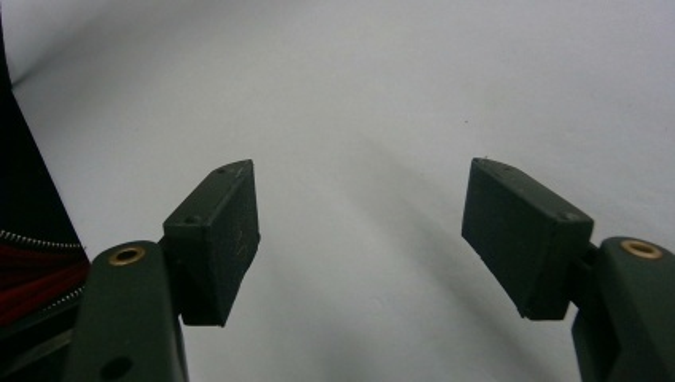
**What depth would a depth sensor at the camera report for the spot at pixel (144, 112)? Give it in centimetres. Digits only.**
23.9

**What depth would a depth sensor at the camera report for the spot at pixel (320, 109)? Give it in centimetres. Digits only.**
18.7

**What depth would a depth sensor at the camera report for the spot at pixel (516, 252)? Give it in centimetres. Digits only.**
8.1

